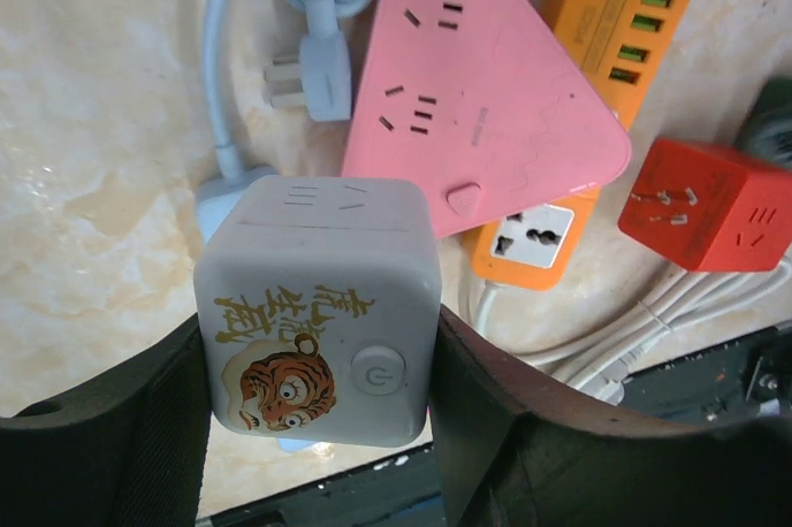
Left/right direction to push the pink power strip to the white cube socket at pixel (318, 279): left.
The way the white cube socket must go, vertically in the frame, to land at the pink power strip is up.
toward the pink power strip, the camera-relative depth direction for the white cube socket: farther
